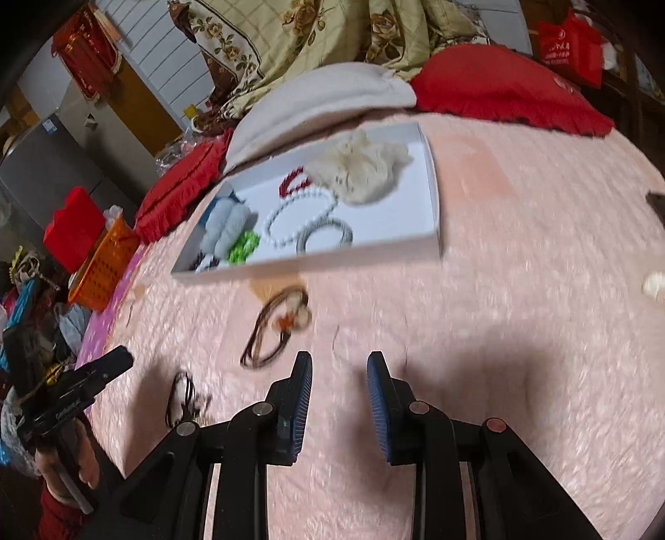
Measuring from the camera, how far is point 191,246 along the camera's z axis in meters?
0.34

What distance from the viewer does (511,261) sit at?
6.41 inches

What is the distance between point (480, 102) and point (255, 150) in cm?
41.4

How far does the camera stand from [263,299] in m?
0.25

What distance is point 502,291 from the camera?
6.12 inches

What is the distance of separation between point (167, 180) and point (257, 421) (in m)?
0.66

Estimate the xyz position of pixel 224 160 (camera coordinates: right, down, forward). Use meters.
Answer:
(-0.231, -0.283, 0.449)

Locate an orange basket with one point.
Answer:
(104, 266)

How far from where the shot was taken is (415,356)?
16.1cm

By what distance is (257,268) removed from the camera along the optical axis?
0.811 feet

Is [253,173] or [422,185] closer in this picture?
[422,185]

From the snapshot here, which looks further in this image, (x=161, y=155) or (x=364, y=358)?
(x=161, y=155)

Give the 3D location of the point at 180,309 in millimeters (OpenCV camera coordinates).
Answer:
(-212, 20, 307)

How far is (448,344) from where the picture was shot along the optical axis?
155mm

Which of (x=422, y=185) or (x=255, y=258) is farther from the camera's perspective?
(x=255, y=258)

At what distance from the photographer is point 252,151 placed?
0.43 metres

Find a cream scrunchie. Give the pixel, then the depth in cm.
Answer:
[362,170], 24.4 cm

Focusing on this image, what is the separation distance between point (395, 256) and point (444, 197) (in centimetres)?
9.1

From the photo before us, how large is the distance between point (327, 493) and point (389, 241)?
183mm
